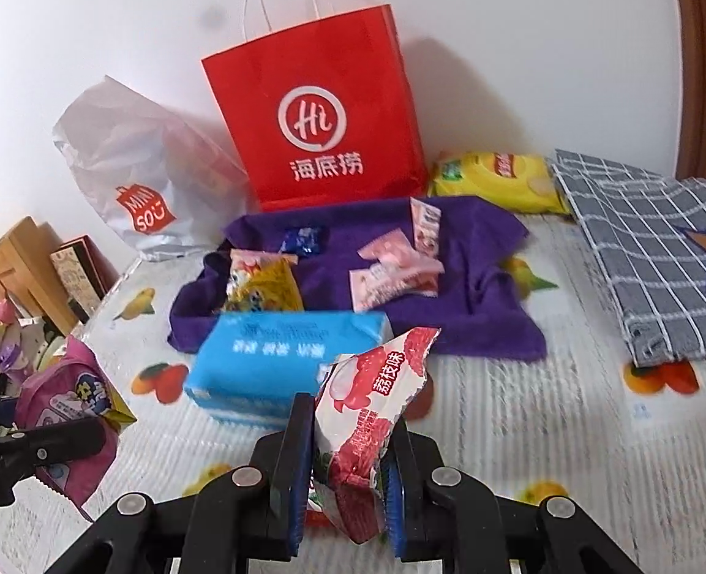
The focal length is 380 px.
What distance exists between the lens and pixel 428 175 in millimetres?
487

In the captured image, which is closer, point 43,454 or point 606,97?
point 43,454

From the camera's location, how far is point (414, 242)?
401 millimetres

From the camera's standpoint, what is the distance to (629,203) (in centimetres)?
38.6

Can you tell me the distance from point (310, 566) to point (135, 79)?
73.0 centimetres

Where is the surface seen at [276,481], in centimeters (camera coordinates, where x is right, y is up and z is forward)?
(-1.7, -4.3, 7.4)

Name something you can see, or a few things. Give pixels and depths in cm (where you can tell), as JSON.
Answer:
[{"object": "red paper bag", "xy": [319, 106], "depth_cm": 40.4}, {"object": "small white-and-red lychee snack packet", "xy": [368, 401], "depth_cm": 9.6}, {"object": "folded checked cloth", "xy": [670, 253]}, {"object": "white plastic bag", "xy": [137, 179], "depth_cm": 44.6}, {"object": "yellow chip bag", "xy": [497, 179], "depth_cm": 44.3}, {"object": "fruit-print cover", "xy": [614, 443], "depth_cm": 20.9}]

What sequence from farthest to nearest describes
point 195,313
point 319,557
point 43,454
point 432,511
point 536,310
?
point 195,313
point 536,310
point 319,557
point 43,454
point 432,511

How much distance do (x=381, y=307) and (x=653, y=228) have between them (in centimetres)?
34.6

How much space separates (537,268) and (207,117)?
1.777 feet

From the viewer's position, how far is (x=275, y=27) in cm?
44.8

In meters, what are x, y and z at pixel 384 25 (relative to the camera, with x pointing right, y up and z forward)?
(0.033, 0.269, 0.319)

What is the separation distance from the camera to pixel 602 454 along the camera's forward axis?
0.679 feet

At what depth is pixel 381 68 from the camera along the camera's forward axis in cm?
35.6

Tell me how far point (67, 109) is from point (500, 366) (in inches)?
22.41

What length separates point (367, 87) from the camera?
1.231 ft

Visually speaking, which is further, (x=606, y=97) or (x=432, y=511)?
(x=606, y=97)

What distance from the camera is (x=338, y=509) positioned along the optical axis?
9.2 centimetres
